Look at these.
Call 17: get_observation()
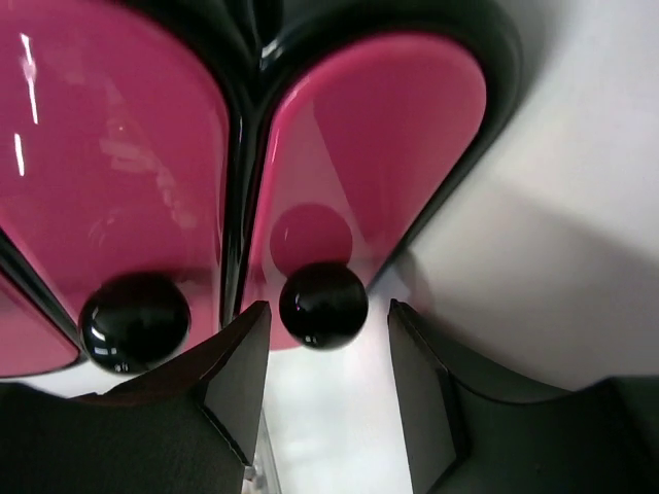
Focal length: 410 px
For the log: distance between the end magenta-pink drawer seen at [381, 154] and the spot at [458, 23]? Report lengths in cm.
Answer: 3.1 cm
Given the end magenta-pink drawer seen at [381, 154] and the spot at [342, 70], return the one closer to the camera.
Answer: The spot at [342, 70]
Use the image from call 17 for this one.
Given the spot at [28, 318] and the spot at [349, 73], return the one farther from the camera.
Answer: The spot at [28, 318]
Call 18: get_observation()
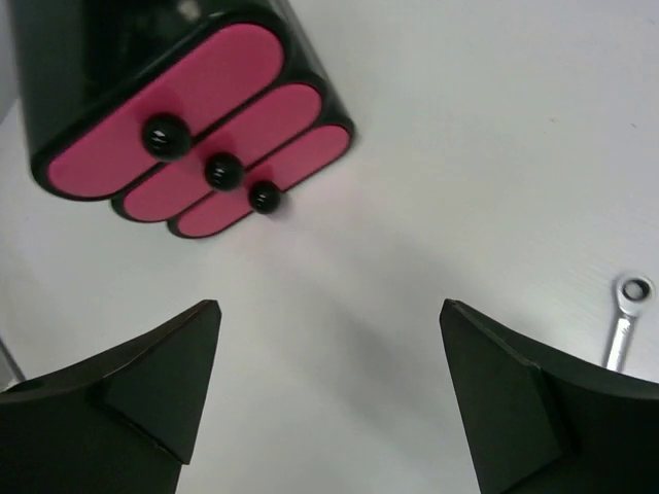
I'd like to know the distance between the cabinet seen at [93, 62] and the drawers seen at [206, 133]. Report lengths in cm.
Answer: 7.6 cm
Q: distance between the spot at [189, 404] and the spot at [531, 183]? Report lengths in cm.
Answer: 28.6 cm
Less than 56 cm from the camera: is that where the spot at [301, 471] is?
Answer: Yes
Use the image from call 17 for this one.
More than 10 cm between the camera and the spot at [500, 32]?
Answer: No
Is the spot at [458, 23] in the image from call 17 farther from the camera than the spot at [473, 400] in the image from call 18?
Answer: No
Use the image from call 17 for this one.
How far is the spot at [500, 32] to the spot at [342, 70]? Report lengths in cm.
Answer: 3.1 cm
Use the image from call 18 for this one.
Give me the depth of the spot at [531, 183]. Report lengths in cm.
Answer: 30.7 cm
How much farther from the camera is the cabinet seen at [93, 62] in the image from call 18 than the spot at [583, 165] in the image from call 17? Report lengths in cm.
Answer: 16.5 cm
